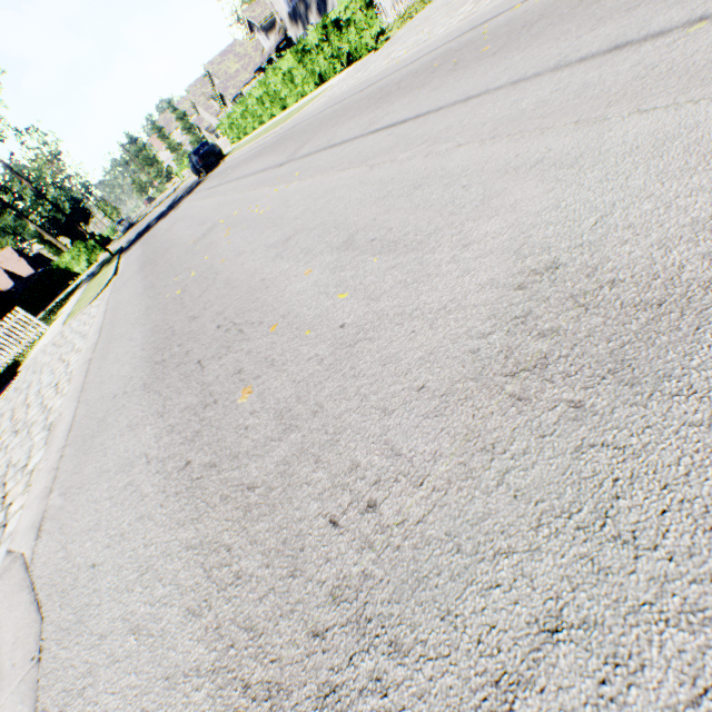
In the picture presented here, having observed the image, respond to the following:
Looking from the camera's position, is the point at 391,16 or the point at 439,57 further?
the point at 391,16

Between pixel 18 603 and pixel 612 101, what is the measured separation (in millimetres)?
4749

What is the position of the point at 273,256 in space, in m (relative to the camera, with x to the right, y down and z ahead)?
(-0.91, -1.09, 3.90)

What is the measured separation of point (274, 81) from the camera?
18641mm

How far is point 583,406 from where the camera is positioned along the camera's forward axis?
112cm

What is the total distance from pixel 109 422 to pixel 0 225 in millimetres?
67043

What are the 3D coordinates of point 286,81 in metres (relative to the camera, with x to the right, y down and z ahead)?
(-3.46, -13.64, 17.70)

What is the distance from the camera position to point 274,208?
5477mm

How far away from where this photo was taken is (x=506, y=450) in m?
1.16

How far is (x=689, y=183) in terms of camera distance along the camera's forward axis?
1.44 metres

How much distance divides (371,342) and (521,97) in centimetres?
260

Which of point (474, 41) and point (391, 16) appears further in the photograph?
point (391, 16)

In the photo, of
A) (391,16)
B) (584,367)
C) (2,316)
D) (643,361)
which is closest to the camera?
(643,361)

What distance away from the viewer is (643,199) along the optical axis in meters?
1.52

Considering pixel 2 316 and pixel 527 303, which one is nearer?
pixel 527 303

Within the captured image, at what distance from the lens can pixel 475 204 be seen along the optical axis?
2244 mm

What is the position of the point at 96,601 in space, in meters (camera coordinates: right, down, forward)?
(-1.33, 1.26, 1.82)

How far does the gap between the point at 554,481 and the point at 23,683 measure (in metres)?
2.60

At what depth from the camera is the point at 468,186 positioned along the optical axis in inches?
96.0

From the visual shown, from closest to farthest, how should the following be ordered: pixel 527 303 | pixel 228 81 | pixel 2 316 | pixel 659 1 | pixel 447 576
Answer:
pixel 447 576, pixel 527 303, pixel 659 1, pixel 2 316, pixel 228 81

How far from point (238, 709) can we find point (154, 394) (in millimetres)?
2671

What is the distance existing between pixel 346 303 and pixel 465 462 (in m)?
1.42

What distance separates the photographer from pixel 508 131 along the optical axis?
8.67ft
